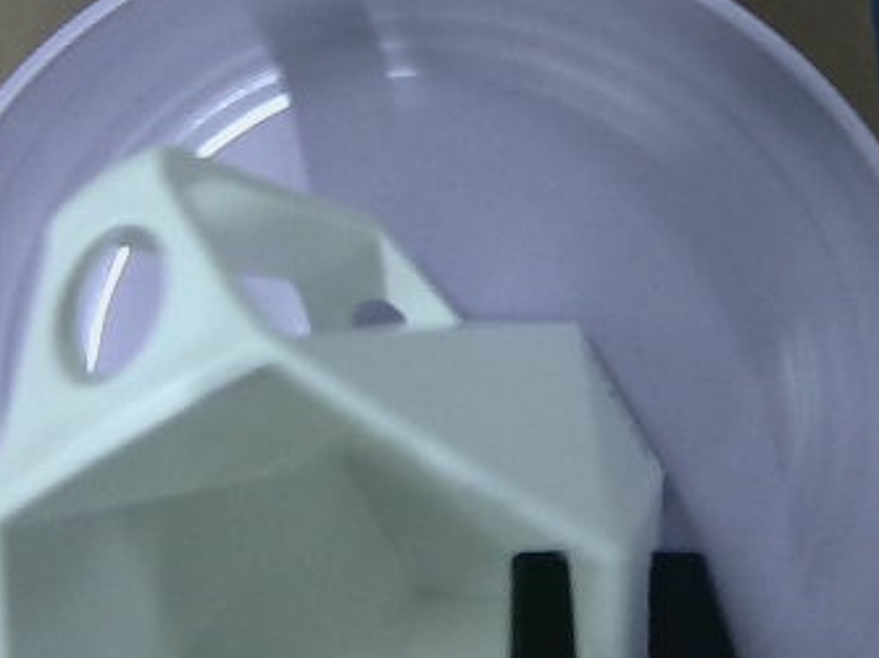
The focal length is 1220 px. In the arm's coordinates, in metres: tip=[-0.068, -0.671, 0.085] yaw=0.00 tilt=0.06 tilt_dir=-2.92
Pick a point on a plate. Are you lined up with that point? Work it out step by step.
Plate: pixel (582, 138)
Going straight down, the gripper lands at: (616, 447)
Offset right in the image ~ -0.006 m
Offset up in the image ~ 0.056 m
Image right, in the arm's axes = (cos(yaw), sin(yaw)) = (cos(0.00), sin(0.00)) = (1.000, 0.000)
Image up, in the arm's axes = (-sin(yaw), cos(yaw)) = (0.000, 1.000)
Move = offset right * image right + offset up * image up = -0.006 * (1.000, 0.000) + 0.056 * (0.000, 1.000) = (-0.006, 0.056) m
New position = tip + move = (-0.068, -0.671) + (-0.006, 0.056) = (-0.074, -0.615) m
Distance to move = sqrt((-0.006)**2 + 0.056**2) = 0.056 m
Lined up (within 0.02 m)? 0.056 >= 0.02, so no
